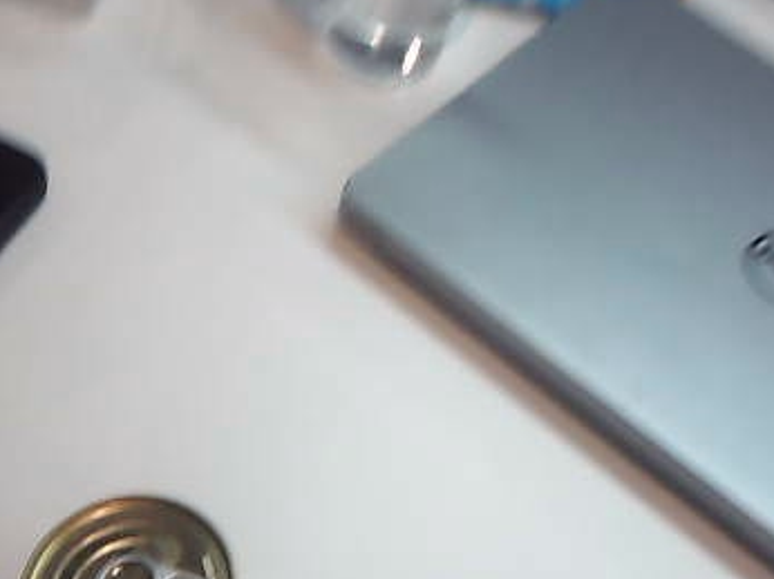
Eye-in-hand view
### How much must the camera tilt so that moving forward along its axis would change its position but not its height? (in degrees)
54°

